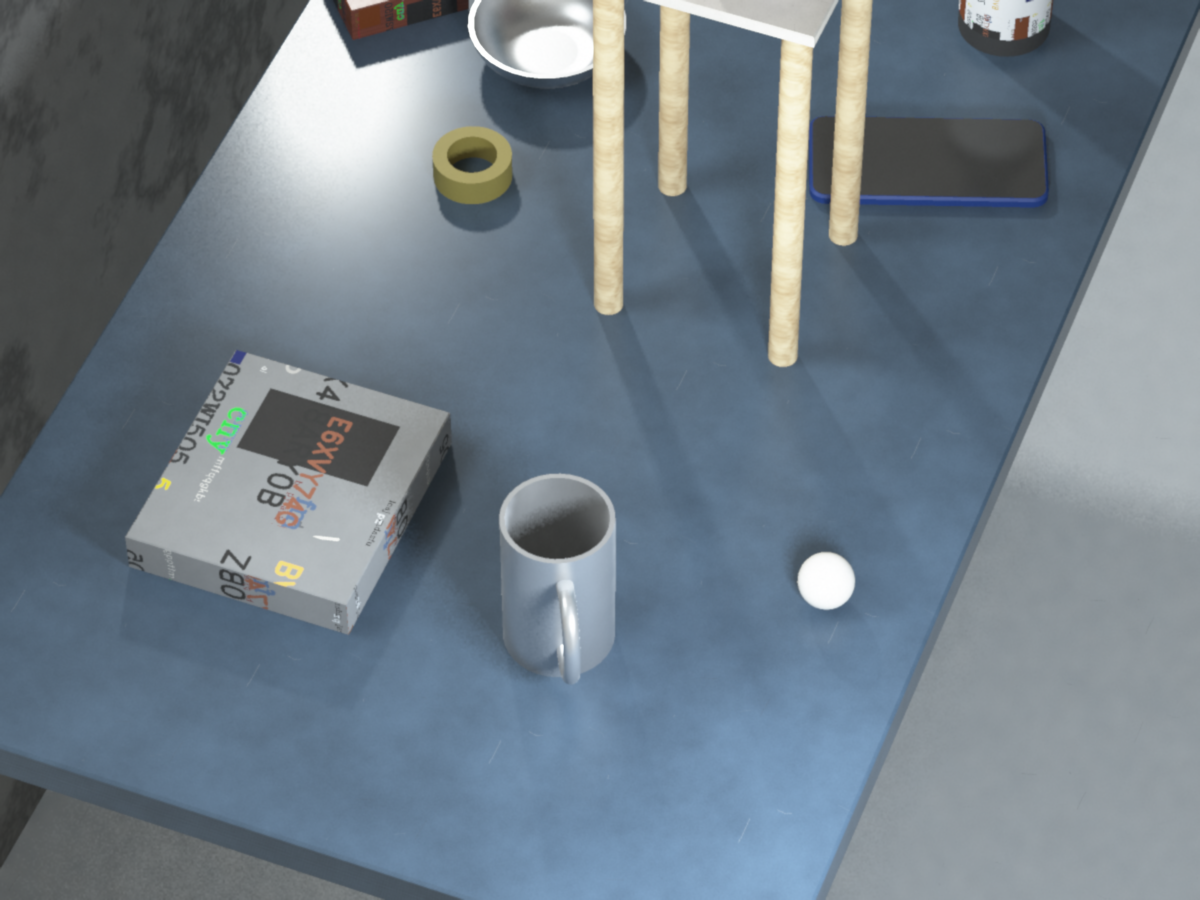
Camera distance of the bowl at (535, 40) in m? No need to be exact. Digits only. 2.8
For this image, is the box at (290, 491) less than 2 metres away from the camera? No.
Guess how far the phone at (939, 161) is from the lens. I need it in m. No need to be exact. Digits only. 2.8
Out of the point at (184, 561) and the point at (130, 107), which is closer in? point at (184, 561)
